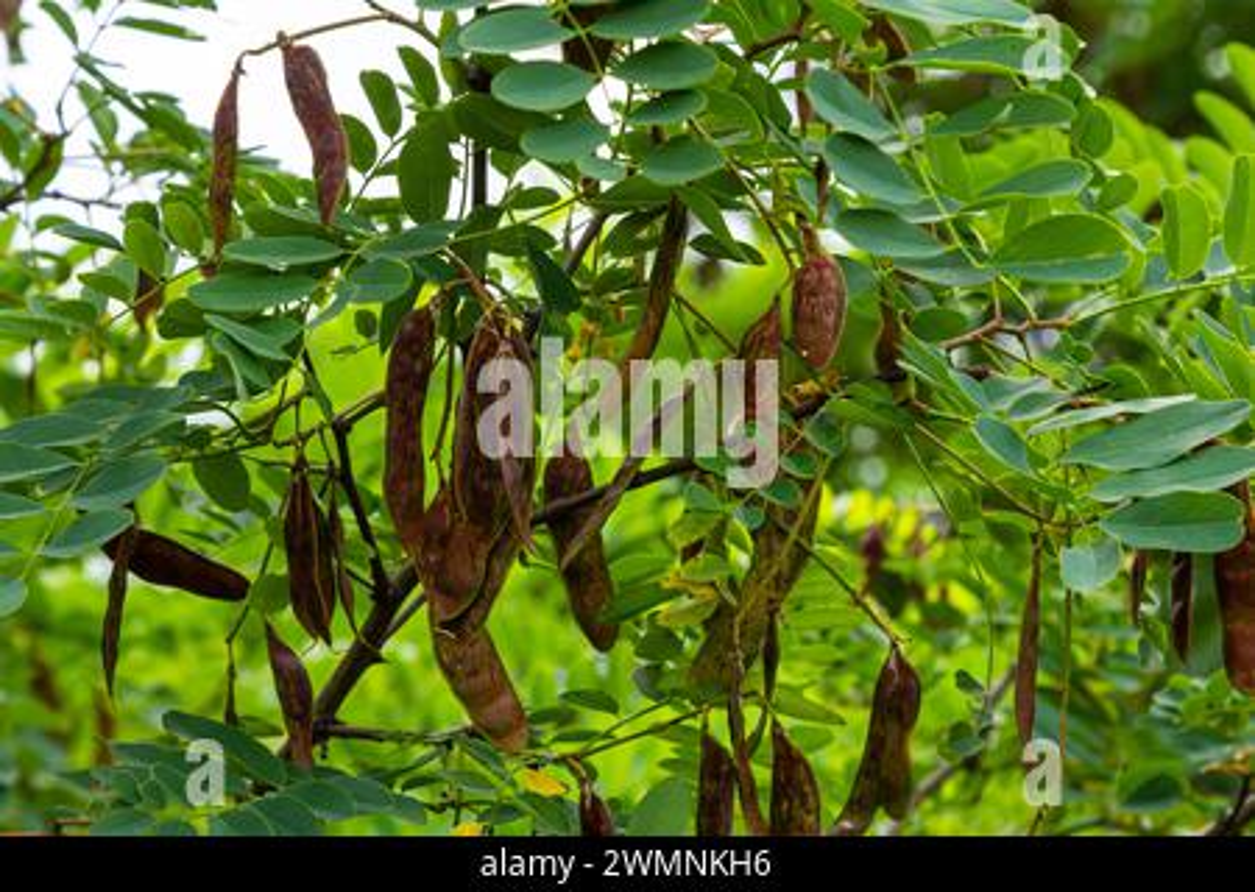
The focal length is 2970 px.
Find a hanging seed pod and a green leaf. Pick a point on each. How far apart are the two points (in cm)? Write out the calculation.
Hanging seed pod: at (408, 425), depth ≈ 90.2 cm
Green leaf: at (1181, 522), depth ≈ 86.0 cm
Difference across the image ≈ 22.9 cm
Depth difference = 90.2 - 86.0 = 4.2 cm
Straight-line distance = sqrt(difference across the image^2 + depth difference^2) = sqrt(22.9^2 + 4.2^2) = 23.3 cm
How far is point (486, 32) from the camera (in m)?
0.861
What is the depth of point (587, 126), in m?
0.882
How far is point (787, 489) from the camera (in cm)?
94.2
